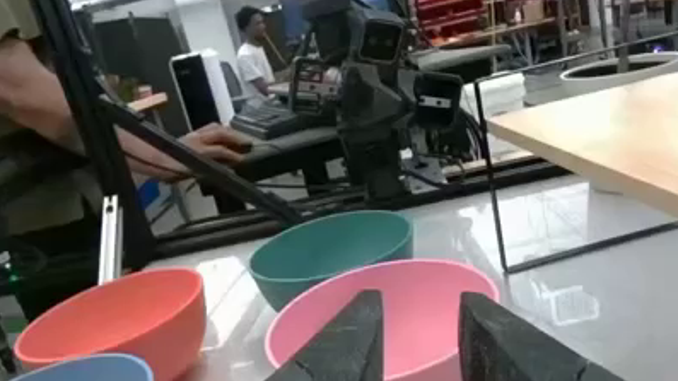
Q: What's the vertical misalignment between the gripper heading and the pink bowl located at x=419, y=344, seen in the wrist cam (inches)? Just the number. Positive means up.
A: -6.7
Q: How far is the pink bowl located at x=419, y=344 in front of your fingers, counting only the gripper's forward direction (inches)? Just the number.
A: 9.7
